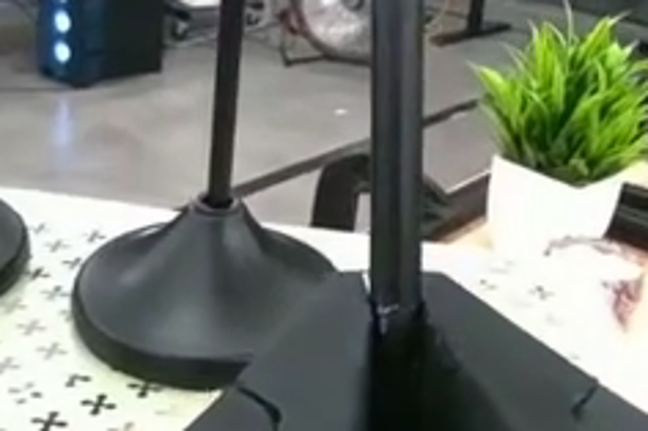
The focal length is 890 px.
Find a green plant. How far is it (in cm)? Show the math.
Location: (569, 102)
Edge pixels: (553, 26), (604, 177)
Apparent span = √((604 − 553)² + (177 − 26)²) = 159 px
Real span ≈ 10.4 cm
Distance from the camera = focal length × real span / apparent span = 890 × 10.4 / 159 = 58.2 cm
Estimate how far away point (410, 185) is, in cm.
9.7
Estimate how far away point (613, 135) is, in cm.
56.3
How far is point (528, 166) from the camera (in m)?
0.589
